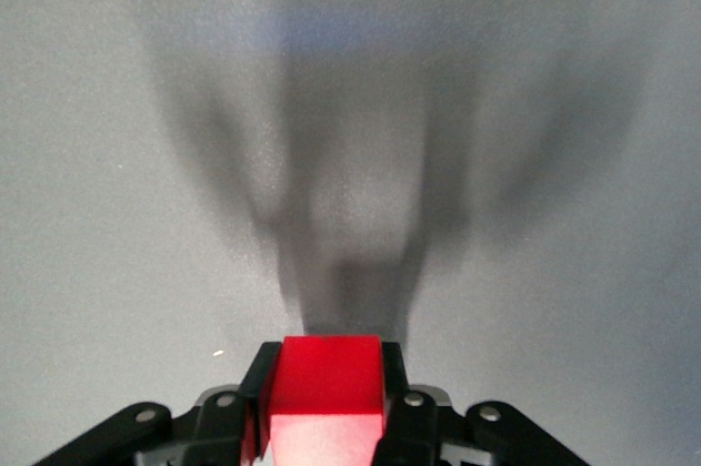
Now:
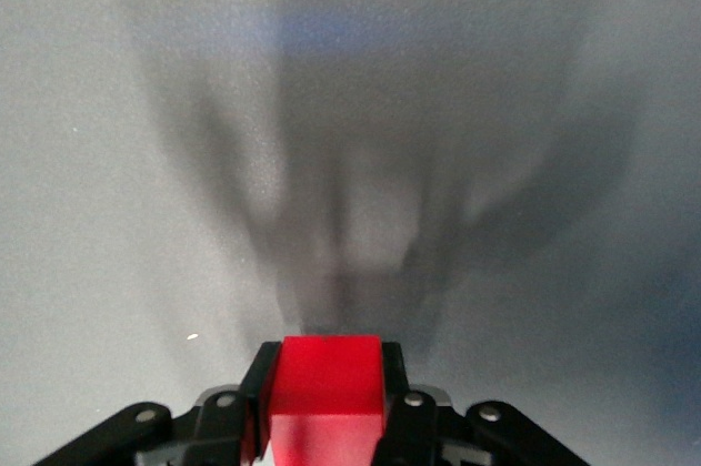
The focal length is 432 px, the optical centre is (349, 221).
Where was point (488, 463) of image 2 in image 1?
on the gripper
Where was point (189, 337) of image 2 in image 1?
[193, 335]
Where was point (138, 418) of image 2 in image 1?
on the gripper
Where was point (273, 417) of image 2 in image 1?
moved
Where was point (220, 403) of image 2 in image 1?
on the gripper
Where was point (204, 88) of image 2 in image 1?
[211, 84]
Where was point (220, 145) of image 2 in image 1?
[225, 140]
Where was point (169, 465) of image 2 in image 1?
on the gripper
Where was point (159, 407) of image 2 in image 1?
on the gripper
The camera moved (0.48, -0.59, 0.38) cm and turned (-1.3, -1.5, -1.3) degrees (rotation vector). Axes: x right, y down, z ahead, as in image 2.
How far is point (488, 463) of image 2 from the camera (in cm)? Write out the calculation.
Match in image 1: it moves with the camera, so can't triangulate
Depth by eye ≈ 10.0 cm
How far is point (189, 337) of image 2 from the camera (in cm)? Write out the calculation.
Match in image 1: (193, 335)
Lens distortion: small
Without the rotation = (193, 335) rotated by (1.3, 1.5, 1.3) degrees = (204, 320)
Disparity in y = 320 − 337 = -17 px
Pixels from centre = 320 − 221 = 99 px
Depth = (focal length × move down − pixels from centre × move ahead) ÷ disparity = (432 × (-0.59) − 99 × 0.38) ÷ (-17) = (-254.88 − 37.62) ÷ (-17) = -292.5 ÷ (-17) = 17.2 cm
